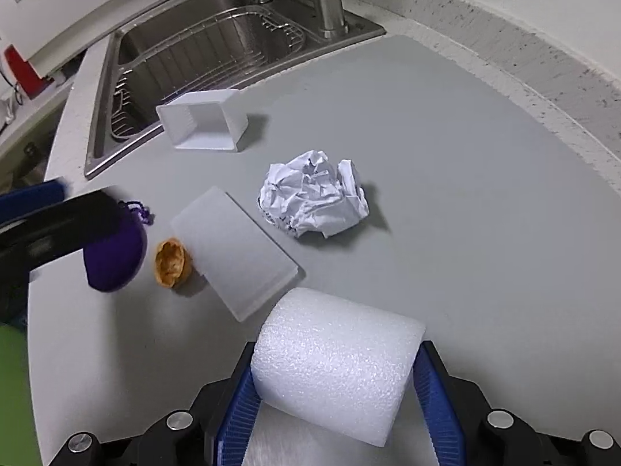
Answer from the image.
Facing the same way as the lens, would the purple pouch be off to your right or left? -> left
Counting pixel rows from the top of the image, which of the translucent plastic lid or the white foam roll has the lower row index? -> the translucent plastic lid
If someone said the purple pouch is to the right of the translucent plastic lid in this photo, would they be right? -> no
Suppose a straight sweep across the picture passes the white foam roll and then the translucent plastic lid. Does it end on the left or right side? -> left
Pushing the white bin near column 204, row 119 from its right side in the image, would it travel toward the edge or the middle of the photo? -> the edge
